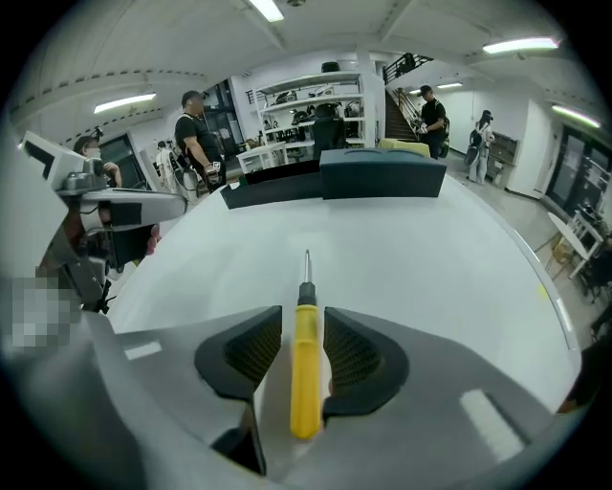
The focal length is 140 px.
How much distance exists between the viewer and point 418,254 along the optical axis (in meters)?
0.148

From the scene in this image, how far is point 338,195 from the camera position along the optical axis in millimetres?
261

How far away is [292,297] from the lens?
0.141 meters

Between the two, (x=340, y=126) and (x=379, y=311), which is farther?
(x=340, y=126)

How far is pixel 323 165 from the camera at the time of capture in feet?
0.739

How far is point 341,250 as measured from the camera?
0.577ft

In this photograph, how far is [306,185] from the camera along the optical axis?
268 millimetres

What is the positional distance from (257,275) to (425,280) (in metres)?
0.189

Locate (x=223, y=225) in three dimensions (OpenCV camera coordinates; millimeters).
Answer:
(-168, -29, 275)

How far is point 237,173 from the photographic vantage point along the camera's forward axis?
3.688 metres

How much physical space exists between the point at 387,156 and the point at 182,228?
1.648 feet

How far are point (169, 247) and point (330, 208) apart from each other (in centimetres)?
35.7

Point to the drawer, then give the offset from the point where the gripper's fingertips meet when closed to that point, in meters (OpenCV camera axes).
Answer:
(273, 189), offset (-0.057, -0.153, 0.174)

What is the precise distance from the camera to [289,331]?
0.375 feet

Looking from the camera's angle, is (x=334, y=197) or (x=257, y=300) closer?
(x=257, y=300)

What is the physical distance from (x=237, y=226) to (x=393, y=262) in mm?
259

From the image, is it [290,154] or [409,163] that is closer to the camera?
[409,163]

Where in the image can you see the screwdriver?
(306, 383)

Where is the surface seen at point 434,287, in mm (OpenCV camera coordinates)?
(134, 49, 115)
